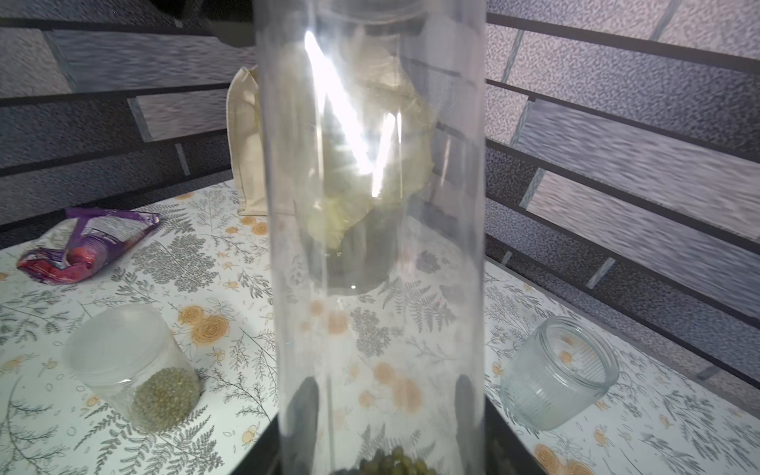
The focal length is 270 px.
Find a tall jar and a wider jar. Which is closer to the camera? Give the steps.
Tall jar: pixel (415, 377), depth ≈ 6.2 cm
Wider jar: pixel (122, 353), depth ≈ 22.4 cm
Depths: 6.2 < 22.4
Closer to the camera: tall jar
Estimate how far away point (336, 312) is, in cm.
6.0
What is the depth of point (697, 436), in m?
0.370
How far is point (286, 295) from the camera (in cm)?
6.3
